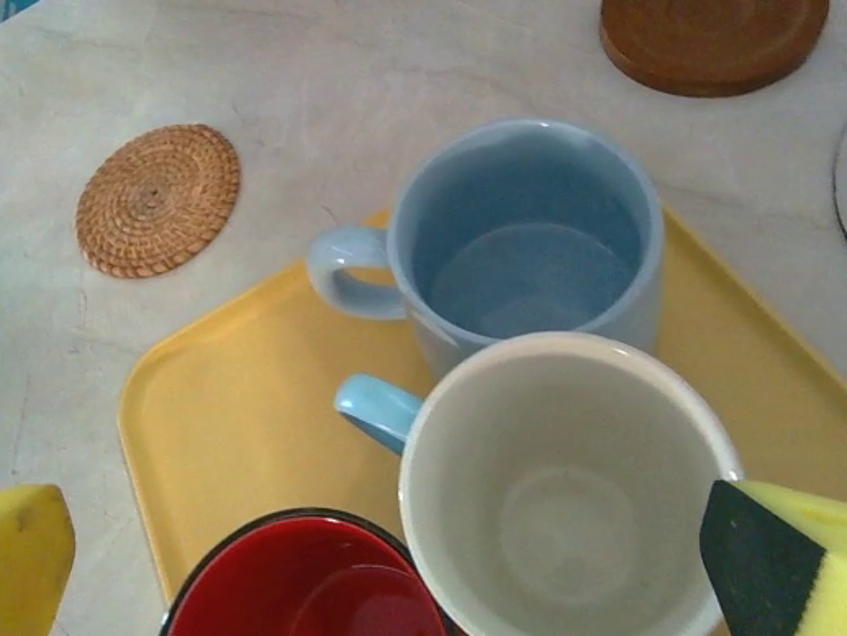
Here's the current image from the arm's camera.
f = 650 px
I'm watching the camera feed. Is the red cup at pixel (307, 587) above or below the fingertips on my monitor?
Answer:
below
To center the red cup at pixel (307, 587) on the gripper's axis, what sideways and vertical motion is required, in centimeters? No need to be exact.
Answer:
3cm left; 14cm down
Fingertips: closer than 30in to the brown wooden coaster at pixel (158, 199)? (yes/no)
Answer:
yes
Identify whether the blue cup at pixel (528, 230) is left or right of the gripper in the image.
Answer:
right
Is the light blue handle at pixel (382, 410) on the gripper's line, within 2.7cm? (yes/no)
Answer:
no
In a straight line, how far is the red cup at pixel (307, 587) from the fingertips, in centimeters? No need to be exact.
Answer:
17cm
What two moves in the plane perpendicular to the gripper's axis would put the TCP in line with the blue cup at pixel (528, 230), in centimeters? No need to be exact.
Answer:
7cm right; 4cm down
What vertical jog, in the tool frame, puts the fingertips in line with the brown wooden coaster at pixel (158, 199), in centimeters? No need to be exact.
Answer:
6cm down
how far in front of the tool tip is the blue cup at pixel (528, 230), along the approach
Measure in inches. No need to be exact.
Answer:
8in
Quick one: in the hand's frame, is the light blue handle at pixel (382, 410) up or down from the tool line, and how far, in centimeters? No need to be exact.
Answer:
5cm down
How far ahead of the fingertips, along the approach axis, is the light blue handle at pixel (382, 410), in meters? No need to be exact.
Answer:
0.09m
